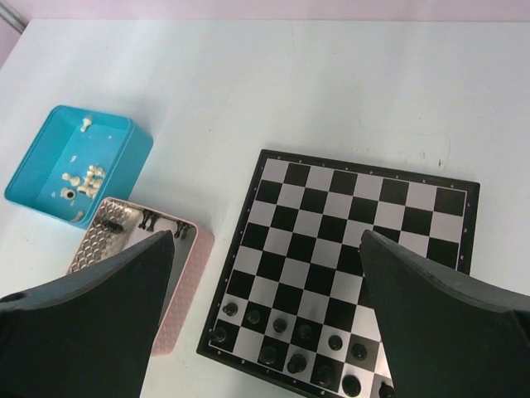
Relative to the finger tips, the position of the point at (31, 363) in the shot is lower.
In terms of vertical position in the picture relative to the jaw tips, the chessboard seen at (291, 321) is further down.
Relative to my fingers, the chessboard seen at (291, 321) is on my right.
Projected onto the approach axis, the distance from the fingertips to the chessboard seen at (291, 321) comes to 4.6 cm.
